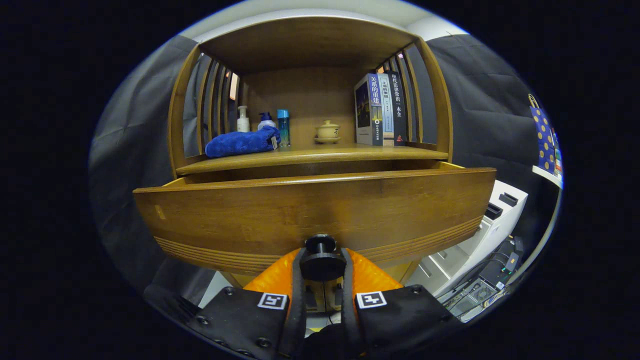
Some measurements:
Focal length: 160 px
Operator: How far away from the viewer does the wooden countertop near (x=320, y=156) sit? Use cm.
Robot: Maybe 26.0 centimetres.
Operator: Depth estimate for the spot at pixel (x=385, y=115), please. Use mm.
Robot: I'd estimate 416 millimetres.
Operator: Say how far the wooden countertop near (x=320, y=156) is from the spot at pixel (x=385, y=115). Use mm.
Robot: Close to 305 millimetres.
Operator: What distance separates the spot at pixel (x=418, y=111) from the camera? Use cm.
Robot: 35.1 centimetres, roughly.
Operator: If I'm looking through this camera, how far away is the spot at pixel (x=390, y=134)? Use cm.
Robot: Somewhere near 43.8 centimetres.
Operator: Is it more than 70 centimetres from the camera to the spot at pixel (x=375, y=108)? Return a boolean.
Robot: false
